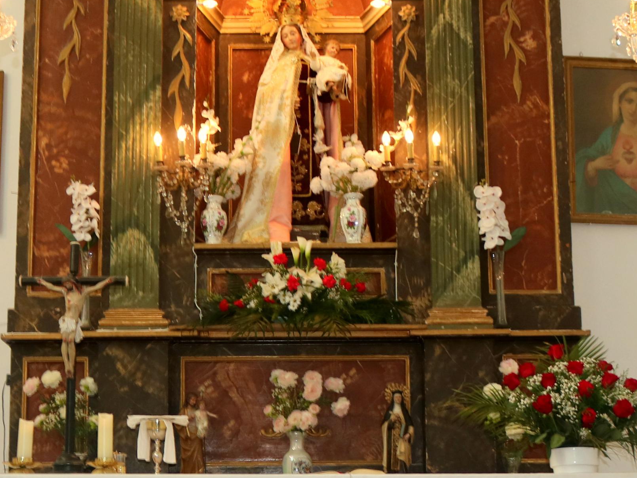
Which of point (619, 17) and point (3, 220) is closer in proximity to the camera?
point (619, 17)

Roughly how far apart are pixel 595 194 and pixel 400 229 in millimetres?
1715

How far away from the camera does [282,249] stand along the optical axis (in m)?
7.89

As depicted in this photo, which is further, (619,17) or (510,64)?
(510,64)

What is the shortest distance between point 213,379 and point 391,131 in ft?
6.78

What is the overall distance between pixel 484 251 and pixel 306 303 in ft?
4.16

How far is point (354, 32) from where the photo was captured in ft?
29.9

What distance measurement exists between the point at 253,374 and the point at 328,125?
6.00 feet

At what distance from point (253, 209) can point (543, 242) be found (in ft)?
6.13

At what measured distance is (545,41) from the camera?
8587 millimetres

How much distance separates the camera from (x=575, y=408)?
580 centimetres

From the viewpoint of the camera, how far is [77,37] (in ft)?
27.9

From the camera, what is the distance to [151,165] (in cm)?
818

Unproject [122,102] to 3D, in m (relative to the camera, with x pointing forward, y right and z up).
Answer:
(8.25, -1.23, 0.85)

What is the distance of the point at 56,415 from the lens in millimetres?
7437

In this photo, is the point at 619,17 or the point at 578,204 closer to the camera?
the point at 619,17

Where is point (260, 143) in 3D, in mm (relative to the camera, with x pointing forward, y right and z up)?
(8530, -378, 614)

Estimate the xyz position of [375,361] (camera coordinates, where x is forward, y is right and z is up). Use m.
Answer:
(7.96, 0.35, -0.75)

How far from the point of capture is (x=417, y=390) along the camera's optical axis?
7910mm

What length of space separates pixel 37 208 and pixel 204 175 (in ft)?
3.59

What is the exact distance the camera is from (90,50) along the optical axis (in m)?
8.50
